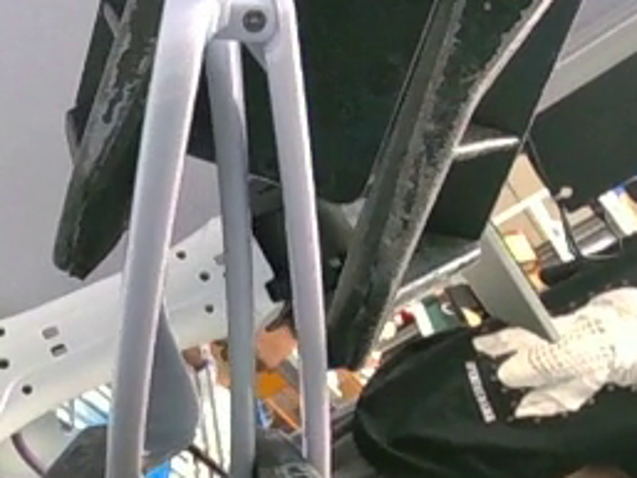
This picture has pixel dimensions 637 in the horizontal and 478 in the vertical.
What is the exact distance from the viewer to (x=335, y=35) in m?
0.19

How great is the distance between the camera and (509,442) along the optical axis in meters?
1.48

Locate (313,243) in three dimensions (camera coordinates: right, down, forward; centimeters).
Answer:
(-0.1, 0.1, 13.2)

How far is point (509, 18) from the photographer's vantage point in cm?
16.2

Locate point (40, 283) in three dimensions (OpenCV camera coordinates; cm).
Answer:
(-24.7, 3.9, 84.0)

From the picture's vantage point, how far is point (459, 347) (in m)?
1.56

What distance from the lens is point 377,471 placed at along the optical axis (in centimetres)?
158.2

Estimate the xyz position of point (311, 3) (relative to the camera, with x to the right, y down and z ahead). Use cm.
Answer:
(-0.2, -4.4, 18.5)

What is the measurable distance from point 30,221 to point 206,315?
0.33m

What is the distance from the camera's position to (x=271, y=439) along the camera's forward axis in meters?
0.13

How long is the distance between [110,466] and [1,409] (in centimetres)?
39.3

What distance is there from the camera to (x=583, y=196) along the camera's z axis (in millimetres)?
974

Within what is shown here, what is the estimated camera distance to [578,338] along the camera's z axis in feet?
4.94

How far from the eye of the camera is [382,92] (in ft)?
0.62
